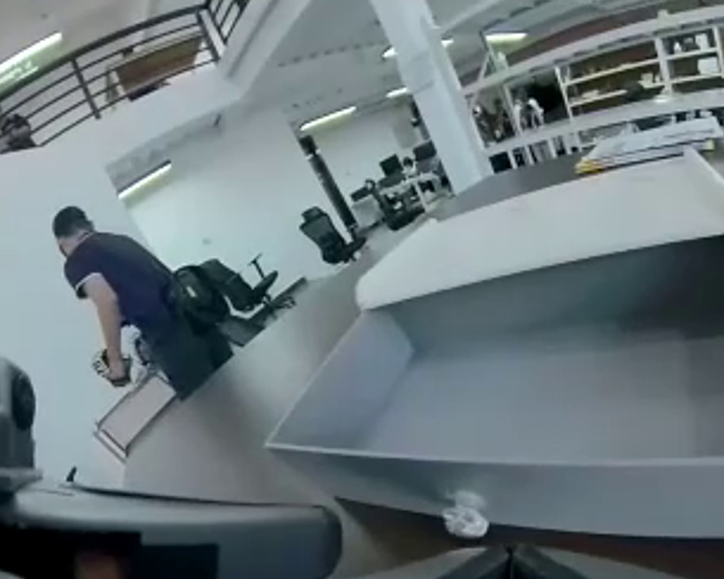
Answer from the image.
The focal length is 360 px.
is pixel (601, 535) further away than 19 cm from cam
Nope.
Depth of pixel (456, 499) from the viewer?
It's 12.5 cm away.
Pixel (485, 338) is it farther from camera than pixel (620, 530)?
Yep.
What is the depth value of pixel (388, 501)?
That's 16.7 cm.
